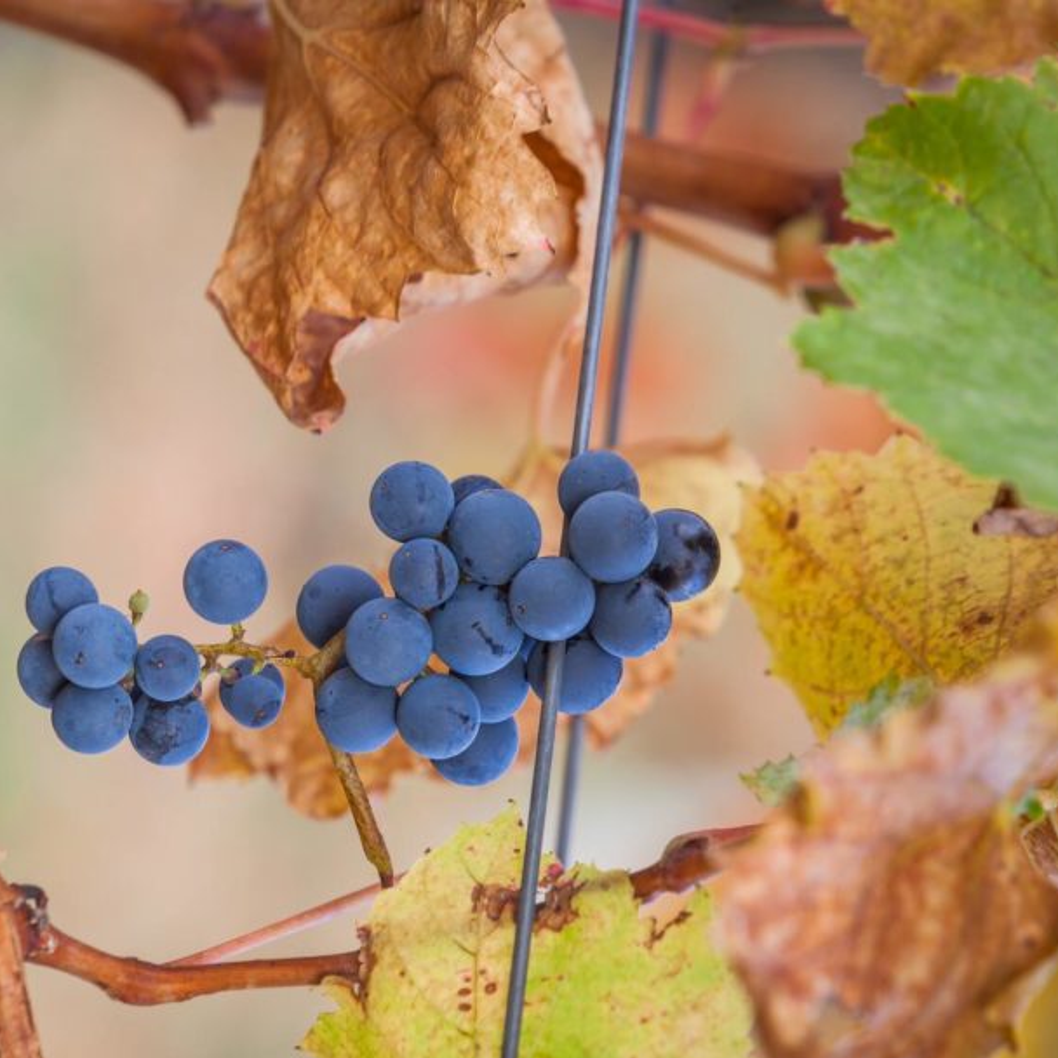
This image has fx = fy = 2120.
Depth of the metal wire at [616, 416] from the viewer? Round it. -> 41cm
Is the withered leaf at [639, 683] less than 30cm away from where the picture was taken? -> no
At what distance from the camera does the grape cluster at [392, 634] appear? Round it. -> 29cm
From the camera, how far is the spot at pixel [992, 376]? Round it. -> 28cm
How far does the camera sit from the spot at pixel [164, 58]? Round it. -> 42cm
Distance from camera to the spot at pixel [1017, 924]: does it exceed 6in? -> yes
